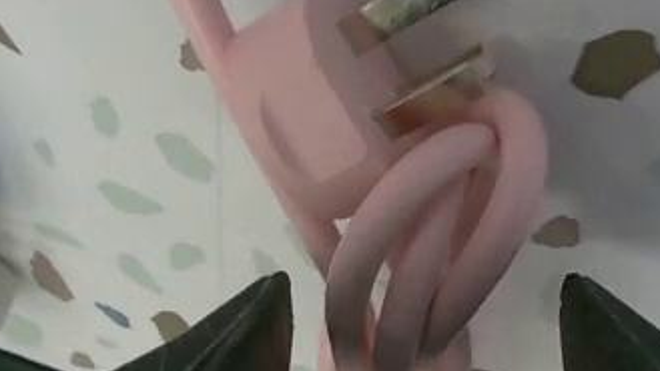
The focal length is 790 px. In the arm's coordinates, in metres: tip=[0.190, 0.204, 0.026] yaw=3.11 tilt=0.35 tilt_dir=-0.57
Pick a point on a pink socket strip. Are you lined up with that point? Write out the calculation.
Pink socket strip: at (440, 201)
Where the gripper would land: (423, 293)
Offset right in the picture ≈ 0.005 m
Offset up in the picture ≈ 0.031 m
Picture right, in the arm's axes = (cos(yaw), sin(yaw)) = (cos(3.11), sin(3.11)) = (-1.000, 0.032)
Picture up, in the arm's axes = (-sin(yaw), cos(yaw)) = (-0.032, -1.000)
Move = offset right × picture right + offset up × picture up = 0.005 × (-1.000, 0.032) + 0.031 × (-0.032, -1.000) = (-0.006, -0.031) m
New position = tip + move = (0.190, 0.204) + (-0.006, -0.031) = (0.184, 0.173) m
Length of the move = √((-0.006)² + (-0.031)²) = 0.032 m
Lined up (within 0.02 m)? 0.032 ≥ 0.02, so no
